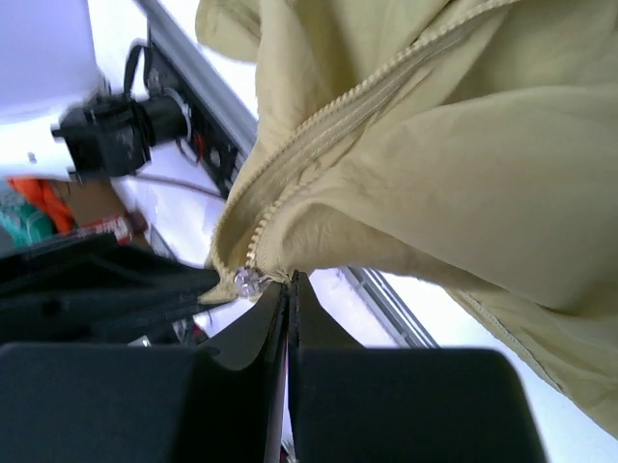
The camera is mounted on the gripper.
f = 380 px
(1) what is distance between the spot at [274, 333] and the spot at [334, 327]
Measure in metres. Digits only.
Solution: 0.014
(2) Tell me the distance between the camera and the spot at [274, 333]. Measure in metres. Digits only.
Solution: 0.086
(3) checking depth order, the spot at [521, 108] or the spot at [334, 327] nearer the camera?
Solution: spot at [334, 327]
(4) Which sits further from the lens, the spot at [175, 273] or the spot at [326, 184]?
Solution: spot at [175, 273]
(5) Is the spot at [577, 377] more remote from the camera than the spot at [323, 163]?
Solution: yes
